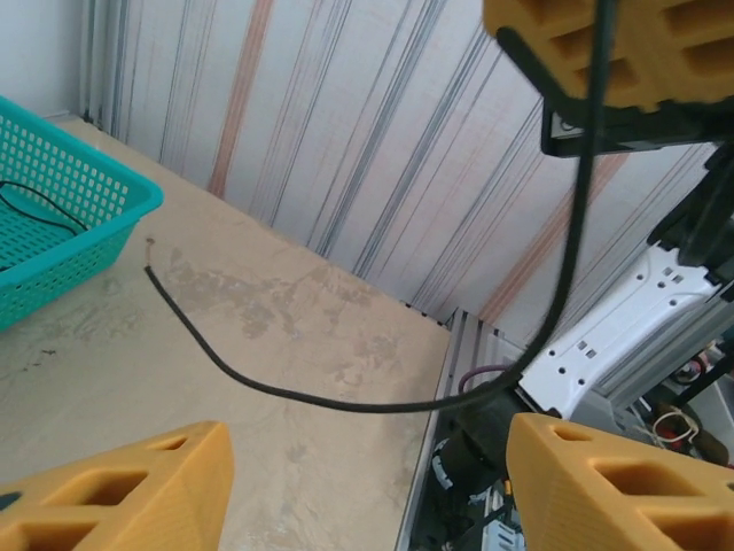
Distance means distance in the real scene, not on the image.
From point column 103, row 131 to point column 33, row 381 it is 0.58 m.
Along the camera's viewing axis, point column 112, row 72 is 0.75 m out.
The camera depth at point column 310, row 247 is 0.80 m.
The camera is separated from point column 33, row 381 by 0.39 m.
